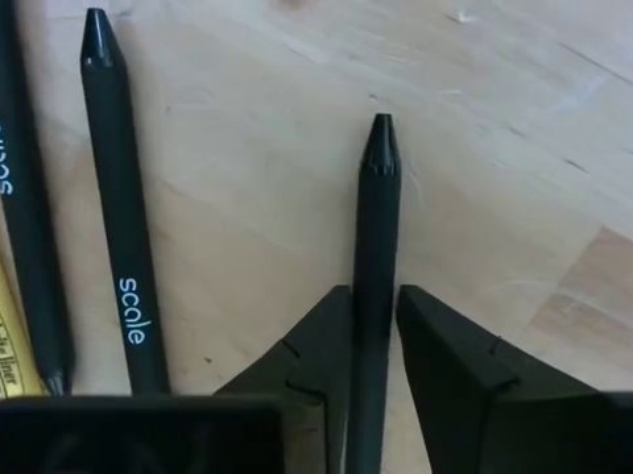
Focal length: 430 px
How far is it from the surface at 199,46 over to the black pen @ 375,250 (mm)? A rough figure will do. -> 64 mm
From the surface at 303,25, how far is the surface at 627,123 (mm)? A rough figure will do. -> 75 mm
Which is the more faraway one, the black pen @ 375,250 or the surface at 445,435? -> the black pen @ 375,250
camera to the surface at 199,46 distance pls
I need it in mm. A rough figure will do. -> 103 mm
